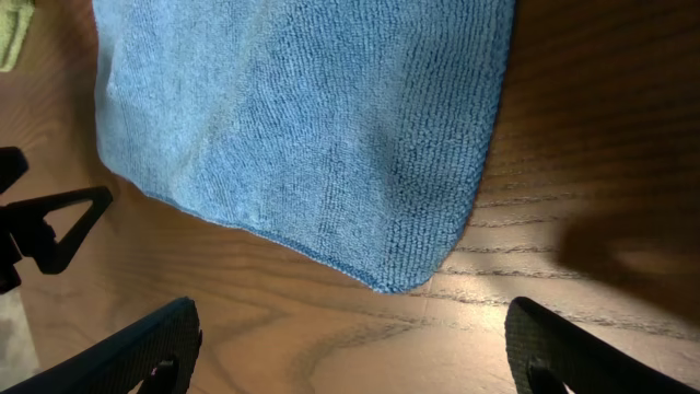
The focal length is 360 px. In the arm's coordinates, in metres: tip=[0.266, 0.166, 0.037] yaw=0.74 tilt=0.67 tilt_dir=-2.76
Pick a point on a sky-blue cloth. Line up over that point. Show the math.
Sky-blue cloth: pixel (298, 111)
Going straight down, the gripper lands at: (424, 267)
Offset right in the image ≈ -0.061 m
Offset up in the image ≈ 0.057 m
Image right, in the arm's axes = (cos(yaw), sin(yaw)) = (cos(0.74), sin(0.74)) = (0.738, 0.674)
Image up, in the arm's axes = (-sin(yaw), cos(yaw)) = (-0.674, 0.738)
Move = offset right × image right + offset up × image up = -0.061 × (0.738, 0.674) + 0.057 × (-0.674, 0.738) = (-0.083, 0.001) m
Goal = tip + move = (0.266, 0.166) + (-0.083, 0.001) = (0.183, 0.167) m
Length of the move = √((-0.083)² + 0.001²) = 0.083 m
Lined up before the move (within 0.02 m)? 0.083 ≥ 0.02, so no
